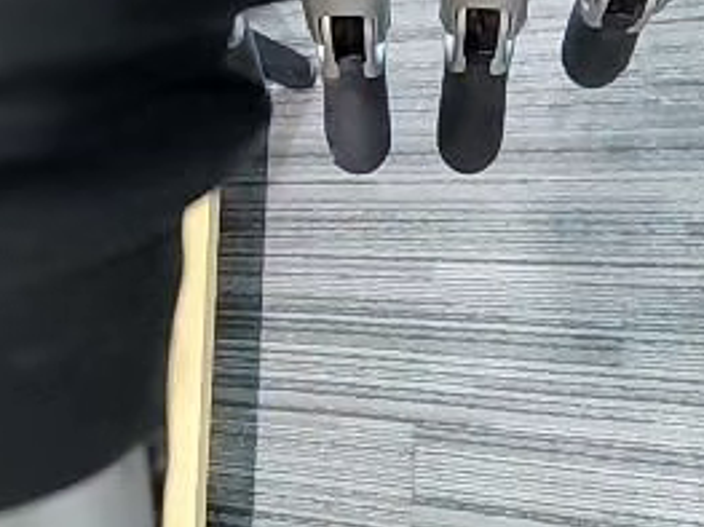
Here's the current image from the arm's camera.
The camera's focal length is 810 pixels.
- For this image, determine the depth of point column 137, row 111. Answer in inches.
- Around 2.2 inches.
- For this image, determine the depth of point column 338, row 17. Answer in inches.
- Around 5.2 inches.
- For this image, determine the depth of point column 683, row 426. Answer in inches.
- Around 21.0 inches.
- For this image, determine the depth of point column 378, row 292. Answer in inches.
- Around 24.9 inches.
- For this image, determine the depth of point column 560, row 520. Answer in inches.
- Around 22.5 inches.
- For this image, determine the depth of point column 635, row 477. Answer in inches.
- Around 21.6 inches.
